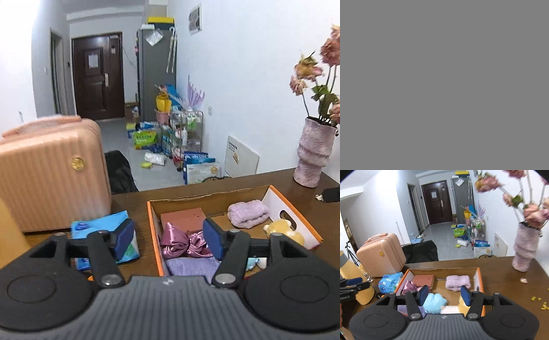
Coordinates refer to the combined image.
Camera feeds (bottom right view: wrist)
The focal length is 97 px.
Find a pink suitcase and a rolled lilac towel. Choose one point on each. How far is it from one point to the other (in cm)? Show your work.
Pink suitcase: at (381, 253), depth: about 41.9 cm
Rolled lilac towel: at (457, 282), depth: about 38.4 cm
Gap in the image plane: about 39.4 cm
Depth gap = 41.9 - 38.4 = 3.5 cm
Total distance = sqrt(gap in the image plane^2 + depth gap^2) = sqrt(39.4^2 + 3.5^2) = 39.6 cm
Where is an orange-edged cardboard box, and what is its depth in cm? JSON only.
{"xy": [478, 274], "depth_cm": 36.0}
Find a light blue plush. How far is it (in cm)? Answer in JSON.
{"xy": [434, 302], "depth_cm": 32.4}
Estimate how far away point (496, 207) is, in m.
0.989
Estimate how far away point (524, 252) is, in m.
0.334
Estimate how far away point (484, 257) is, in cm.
131.1
